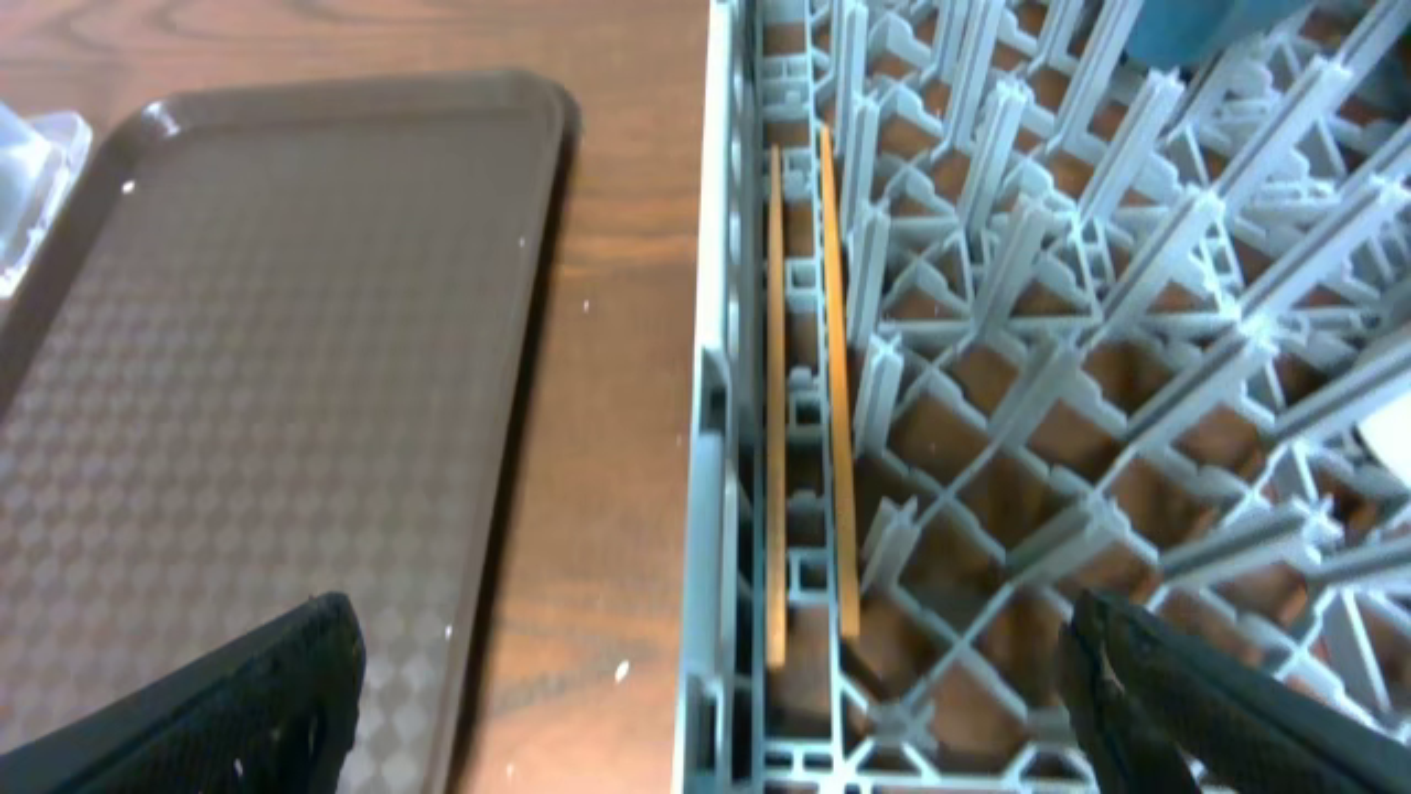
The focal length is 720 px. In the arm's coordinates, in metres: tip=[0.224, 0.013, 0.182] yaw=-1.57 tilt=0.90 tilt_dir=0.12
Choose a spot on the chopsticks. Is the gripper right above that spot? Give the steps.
Chopsticks: at (834, 378)
Where the gripper would land: (775, 718)
Error right in the picture ≈ 0.030 m
Error up in the picture ≈ 0.128 m
Picture right, in the arm's axes = (cos(yaw), sin(yaw)) = (cos(-1.57), sin(-1.57)) = (0.001, -1.000)
Picture up, in the arm's axes = (-sin(yaw), cos(yaw)) = (1.000, 0.001)
Move = error right × picture right + error up × picture up = 0.030 × (0.001, -1.000) + 0.128 × (1.000, 0.001) = (0.128, -0.030) m
Goal = tip + move = (0.224, 0.013) + (0.128, -0.030) = (0.352, -0.017) m
Length of the move = √(0.128² + (-0.030)²) = 0.131 m
Lined up (within 0.02 m)? 0.131 ≥ 0.02, so no
